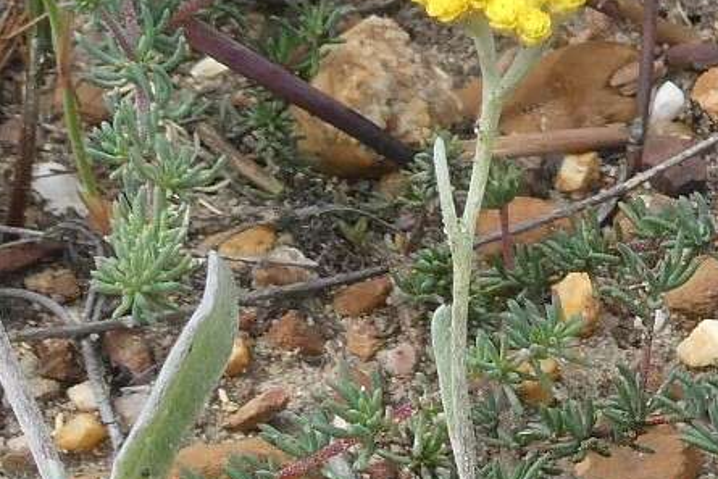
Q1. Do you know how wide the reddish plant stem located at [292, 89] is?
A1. Probably around 5 millimeters.

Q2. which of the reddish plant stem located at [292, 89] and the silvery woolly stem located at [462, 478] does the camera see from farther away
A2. The reddish plant stem is more distant.

